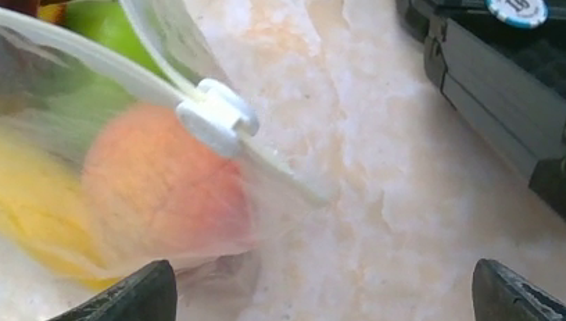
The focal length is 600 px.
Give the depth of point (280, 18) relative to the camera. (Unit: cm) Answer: ~42 cm.
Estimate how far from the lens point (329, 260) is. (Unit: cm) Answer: ~35 cm.
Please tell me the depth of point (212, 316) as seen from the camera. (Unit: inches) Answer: ~13 in.
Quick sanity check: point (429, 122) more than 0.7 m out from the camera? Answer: Nope.
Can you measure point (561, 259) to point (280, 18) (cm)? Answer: ~24 cm.
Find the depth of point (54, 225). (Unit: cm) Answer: ~24 cm.
